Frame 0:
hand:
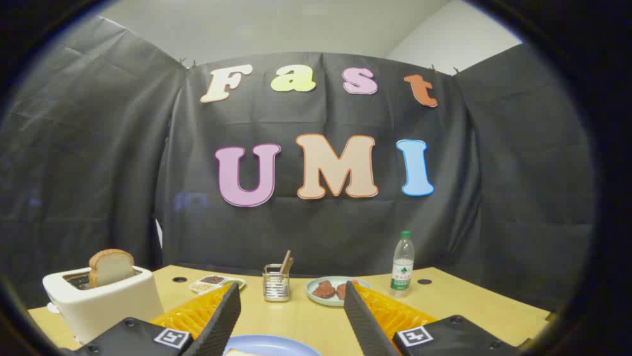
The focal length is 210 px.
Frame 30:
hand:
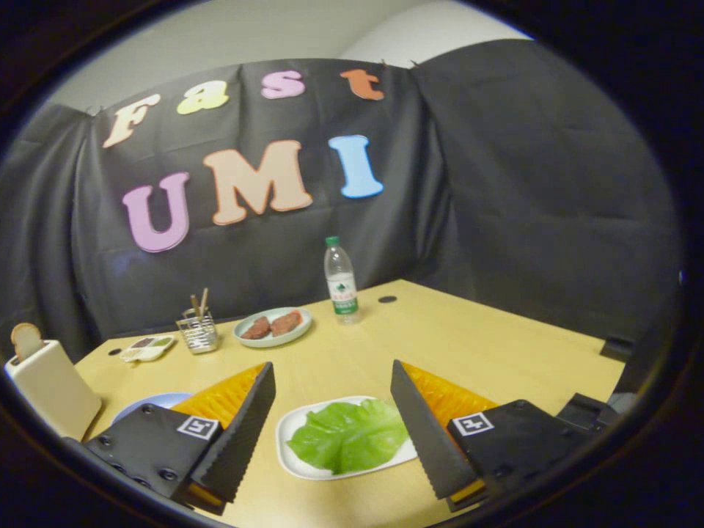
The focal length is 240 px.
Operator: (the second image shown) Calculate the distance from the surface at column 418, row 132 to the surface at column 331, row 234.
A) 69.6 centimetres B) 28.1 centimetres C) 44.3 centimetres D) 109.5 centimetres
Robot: A) 69.6 centimetres
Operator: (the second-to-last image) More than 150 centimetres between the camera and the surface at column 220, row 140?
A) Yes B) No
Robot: B) No
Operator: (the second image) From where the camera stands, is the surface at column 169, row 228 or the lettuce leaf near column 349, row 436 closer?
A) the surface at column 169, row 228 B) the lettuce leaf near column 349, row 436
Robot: B) the lettuce leaf near column 349, row 436
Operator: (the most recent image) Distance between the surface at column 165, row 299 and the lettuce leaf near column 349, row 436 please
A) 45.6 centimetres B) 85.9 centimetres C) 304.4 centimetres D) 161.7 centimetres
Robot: B) 85.9 centimetres
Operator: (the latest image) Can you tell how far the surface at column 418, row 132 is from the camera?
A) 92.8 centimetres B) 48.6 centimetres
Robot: A) 92.8 centimetres
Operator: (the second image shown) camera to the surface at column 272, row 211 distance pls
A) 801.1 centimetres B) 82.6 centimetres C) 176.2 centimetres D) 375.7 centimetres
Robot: B) 82.6 centimetres
